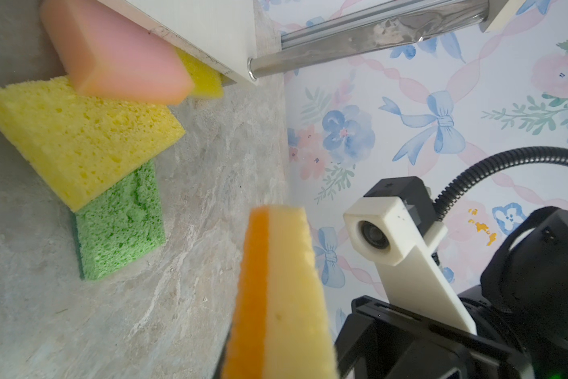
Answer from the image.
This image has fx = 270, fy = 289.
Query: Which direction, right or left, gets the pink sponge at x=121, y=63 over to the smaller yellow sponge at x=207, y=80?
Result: right
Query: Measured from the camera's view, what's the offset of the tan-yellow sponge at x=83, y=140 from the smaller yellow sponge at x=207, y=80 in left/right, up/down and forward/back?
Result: 4.4cm left; 8.1cm down; 17.6cm back
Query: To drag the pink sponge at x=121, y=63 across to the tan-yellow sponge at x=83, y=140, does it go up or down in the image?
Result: down
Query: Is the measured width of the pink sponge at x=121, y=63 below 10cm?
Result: yes
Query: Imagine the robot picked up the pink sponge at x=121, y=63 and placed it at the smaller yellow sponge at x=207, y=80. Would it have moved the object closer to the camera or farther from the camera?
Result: farther
